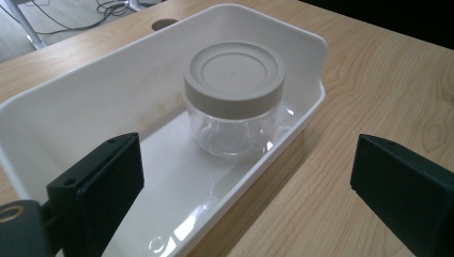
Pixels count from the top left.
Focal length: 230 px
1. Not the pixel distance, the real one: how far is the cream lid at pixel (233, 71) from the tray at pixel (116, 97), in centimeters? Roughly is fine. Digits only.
11
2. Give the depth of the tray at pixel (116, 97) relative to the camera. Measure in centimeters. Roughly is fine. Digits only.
21
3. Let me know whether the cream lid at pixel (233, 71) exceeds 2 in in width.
Yes
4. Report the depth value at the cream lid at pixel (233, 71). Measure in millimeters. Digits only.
187
